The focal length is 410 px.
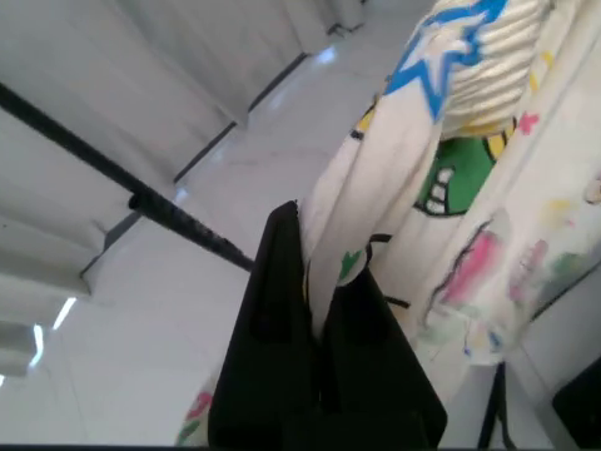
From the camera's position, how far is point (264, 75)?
5.081 feet

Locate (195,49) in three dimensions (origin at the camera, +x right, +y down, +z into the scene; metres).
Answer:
(-0.345, -0.581, 1.313)

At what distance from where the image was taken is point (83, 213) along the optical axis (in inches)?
57.71

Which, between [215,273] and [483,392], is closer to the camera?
[483,392]

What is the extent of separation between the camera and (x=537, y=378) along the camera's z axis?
2.394ft

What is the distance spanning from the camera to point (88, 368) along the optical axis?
4.694 feet

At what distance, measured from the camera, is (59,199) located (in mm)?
1367

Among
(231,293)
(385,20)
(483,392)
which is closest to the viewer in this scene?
(483,392)

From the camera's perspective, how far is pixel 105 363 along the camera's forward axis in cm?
141.1

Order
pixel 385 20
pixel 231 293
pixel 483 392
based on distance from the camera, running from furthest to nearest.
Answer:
pixel 385 20, pixel 231 293, pixel 483 392

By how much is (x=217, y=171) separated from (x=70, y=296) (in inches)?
29.76

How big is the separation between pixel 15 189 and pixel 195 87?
0.685m

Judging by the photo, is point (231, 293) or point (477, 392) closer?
point (477, 392)

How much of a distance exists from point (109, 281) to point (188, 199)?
1.488 ft

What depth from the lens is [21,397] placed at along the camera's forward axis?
1.502m

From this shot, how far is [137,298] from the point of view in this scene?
146.5cm

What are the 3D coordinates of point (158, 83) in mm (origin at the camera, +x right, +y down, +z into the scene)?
(-469, -470, 1306)

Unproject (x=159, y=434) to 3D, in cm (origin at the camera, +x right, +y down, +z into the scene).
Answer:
(-44.1, 65.4, 123.2)

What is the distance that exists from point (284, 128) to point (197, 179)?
398mm

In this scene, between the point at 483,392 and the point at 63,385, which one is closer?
the point at 483,392

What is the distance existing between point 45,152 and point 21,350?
0.831 metres

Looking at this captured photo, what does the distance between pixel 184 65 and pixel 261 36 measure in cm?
31.3

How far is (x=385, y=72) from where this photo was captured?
1.418 m
